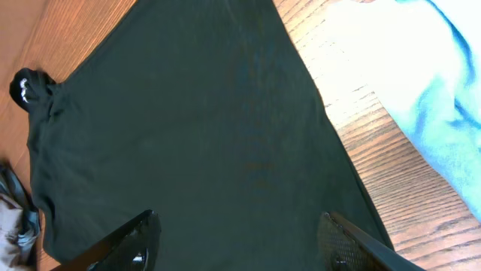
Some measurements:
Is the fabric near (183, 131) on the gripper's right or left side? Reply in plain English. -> That's left.
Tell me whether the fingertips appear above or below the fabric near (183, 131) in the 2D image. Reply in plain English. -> In the 2D image, the fingertips are below the fabric near (183, 131).
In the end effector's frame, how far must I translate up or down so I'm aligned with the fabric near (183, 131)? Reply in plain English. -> It's 2.3 inches down in the gripper's frame.
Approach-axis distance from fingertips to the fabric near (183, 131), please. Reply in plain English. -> Around 8.8 inches forward.
